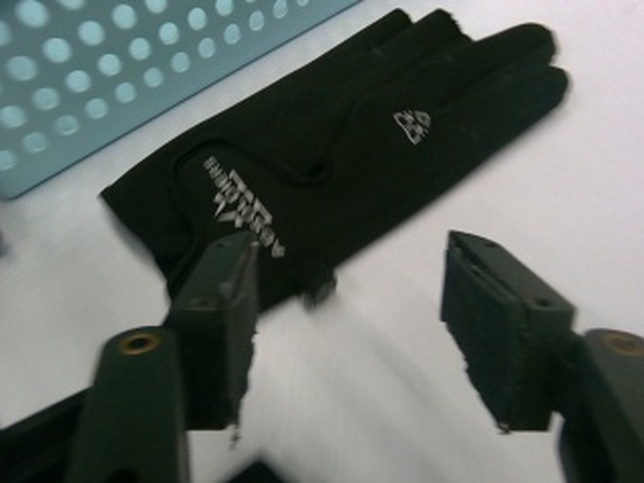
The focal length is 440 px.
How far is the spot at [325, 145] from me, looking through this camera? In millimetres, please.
That's 177 mm.
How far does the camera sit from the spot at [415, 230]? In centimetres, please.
Maybe 17.4 cm.
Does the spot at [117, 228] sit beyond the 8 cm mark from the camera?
Yep.
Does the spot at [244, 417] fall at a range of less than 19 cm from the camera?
Yep.
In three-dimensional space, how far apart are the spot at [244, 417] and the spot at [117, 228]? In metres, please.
I get 0.101 m.
